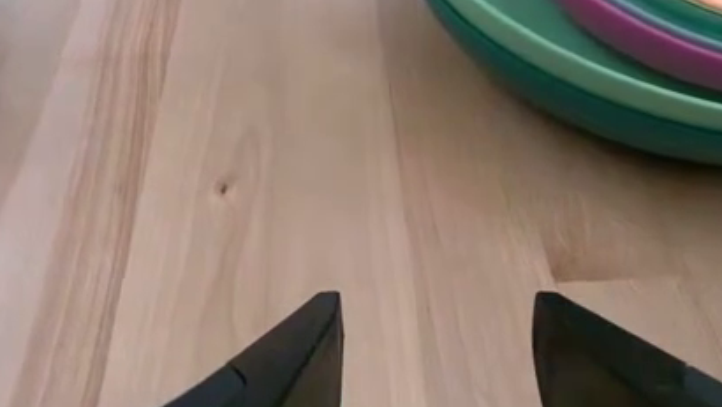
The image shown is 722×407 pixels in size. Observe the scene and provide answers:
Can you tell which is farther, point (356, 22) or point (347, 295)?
point (356, 22)

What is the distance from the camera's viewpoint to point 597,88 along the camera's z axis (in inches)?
7.23

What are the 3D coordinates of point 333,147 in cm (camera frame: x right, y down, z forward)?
(-1.0, -2.2, 22.7)

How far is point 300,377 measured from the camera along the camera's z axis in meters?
0.070

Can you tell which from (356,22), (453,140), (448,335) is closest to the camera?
(448,335)

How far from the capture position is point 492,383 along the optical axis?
167mm

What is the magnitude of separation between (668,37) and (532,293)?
0.330 feet

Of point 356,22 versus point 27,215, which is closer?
point 27,215

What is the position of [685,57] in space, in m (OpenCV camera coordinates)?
(0.112, -0.050, 0.193)

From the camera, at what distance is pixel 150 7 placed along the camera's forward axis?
28.6cm

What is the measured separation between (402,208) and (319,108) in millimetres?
62

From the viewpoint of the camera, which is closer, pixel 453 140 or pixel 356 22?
pixel 453 140

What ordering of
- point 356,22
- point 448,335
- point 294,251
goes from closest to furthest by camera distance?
point 448,335 → point 294,251 → point 356,22

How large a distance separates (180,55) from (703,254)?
229 mm

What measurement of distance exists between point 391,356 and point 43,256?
12.3 centimetres

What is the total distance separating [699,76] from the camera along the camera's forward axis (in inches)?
7.67

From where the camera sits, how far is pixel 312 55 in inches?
10.30

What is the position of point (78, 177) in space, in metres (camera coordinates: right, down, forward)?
(-0.105, -0.010, 0.219)

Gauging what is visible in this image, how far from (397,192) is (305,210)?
0.112ft

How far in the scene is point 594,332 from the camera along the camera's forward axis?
0.274ft

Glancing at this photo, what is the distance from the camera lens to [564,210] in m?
0.206

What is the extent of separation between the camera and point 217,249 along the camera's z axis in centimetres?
19.8

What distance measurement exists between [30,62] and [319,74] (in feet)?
0.419
